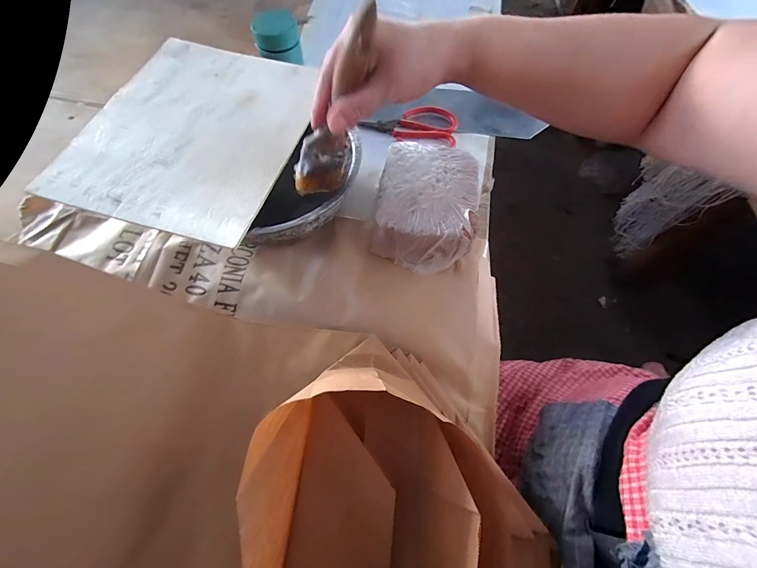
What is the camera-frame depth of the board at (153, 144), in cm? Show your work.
Edge pixels: (26, 189), (316, 70)
Physical size across the view ≈ 36.4 cm
Size in the image = √((316 - 26)² + (189 - 70)²) = 313 px
Focal length ≈ 320 px
Depth = focal length · physical size / size in the image = 320 · 36.4 / 313 = 37.2 cm
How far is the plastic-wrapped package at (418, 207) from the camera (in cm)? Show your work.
Edge pixels: (424, 141), (424, 274)
Physical size across the view ≈ 16.2 cm
Size in the image = 274 - 141 = 133 px
Depth = focal length · physical size / size in the image = 320 · 16.2 / 133 = 39.0 cm
